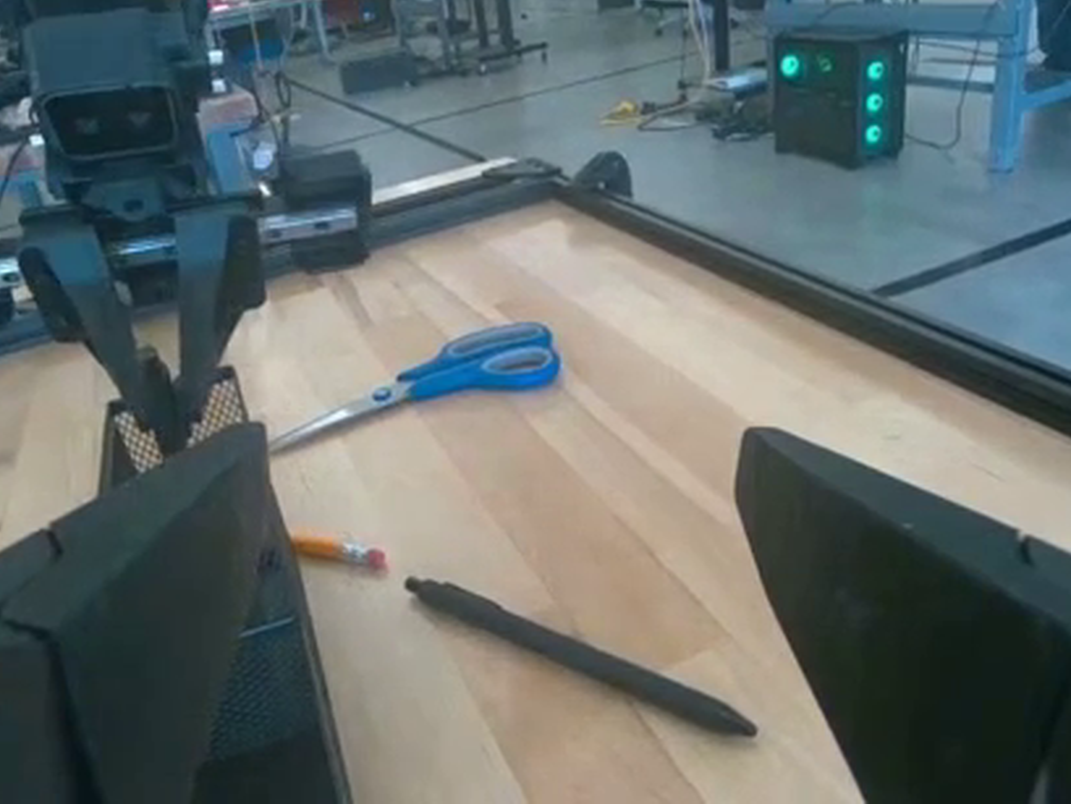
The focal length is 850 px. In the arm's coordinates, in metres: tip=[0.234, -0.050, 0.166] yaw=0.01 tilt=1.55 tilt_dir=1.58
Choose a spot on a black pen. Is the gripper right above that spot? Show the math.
Black pen: pixel (650, 687)
Going straight down, the gripper lands: below the picture
Gap right in the picture ≈ 0.030 m
Gap up in the picture ≈ 0.131 m
Picture right, in the arm's axes = (cos(yaw), sin(yaw)) = (cos(0.01), sin(0.01)) = (1.000, 0.010)
Picture up, in the arm's axes = (-sin(yaw), cos(yaw)) = (-0.010, 1.000)
Move = gap right * picture right + gap up * picture up = 0.030 * (1.000, 0.010) + 0.131 * (-0.010, 1.000) = (0.029, 0.131) m
New position = tip + move = (0.234, -0.050) + (0.029, 0.131) = (0.263, 0.081) m
Length of the move = sqrt(0.029^2 + 0.131^2) = 0.134 m
Lined up (within 0.02 m)? 0.134 >= 0.02, so no
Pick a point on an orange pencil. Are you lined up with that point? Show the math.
Orange pencil: pixel (318, 546)
Going straight down, the gripper lands: below the picture
Gap right in the picture ≈ -0.101 m
Gap up in the picture ≈ 0.238 m
Picture right, in the arm's axes = (cos(yaw), sin(yaw)) = (cos(0.01), sin(0.01)) = (1.000, 0.010)
Picture up, in the arm's axes = (-sin(yaw), cos(yaw)) = (-0.010, 1.000)
Move = gap right * picture right + gap up * picture up = -0.101 * (1.000, 0.010) + 0.238 * (-0.010, 1.000) = (-0.103, 0.237) m
New position = tip + move = (0.234, -0.050) + (-0.103, 0.237) = (0.131, 0.187) m
Length of the move = sqrt((-0.103)^2 + 0.237^2) = 0.258 m
Lined up (within 0.02 m)? 0.258 >= 0.02, so no
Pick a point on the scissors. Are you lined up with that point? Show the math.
Scissors: pixel (498, 360)
Going straight down, the gripper lands: below the picture
Gap right in the picture ≈ -0.003 m
Gap up in the picture ≈ 0.380 m
Picture right, in the arm's axes = (cos(yaw), sin(yaw)) = (cos(0.01), sin(0.01)) = (1.000, 0.010)
Picture up, in the arm's axes = (-sin(yaw), cos(yaw)) = (-0.010, 1.000)
Move = gap right * picture right + gap up * picture up = -0.003 * (1.000, 0.010) + 0.380 * (-0.010, 1.000) = (-0.007, 0.380) m
New position = tip + move = (0.234, -0.050) + (-0.007, 0.380) = (0.227, 0.330) m
Length of the move = sqrt((-0.007)^2 + 0.380^2) = 0.380 m
Lined up (within 0.02 m)? 0.380 >= 0.02, so no
